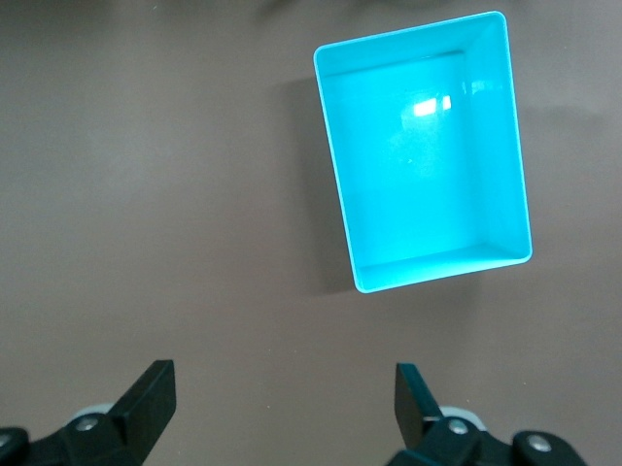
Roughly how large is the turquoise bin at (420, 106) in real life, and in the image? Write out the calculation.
True size: about 31.7 cm
Edges: (407, 29), (453, 274)
Size in pixels = sqrt((453 - 407)^2 + (274 - 29)^2) = 249 px
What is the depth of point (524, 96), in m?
0.56
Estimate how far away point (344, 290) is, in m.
0.61
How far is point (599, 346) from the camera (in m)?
0.62
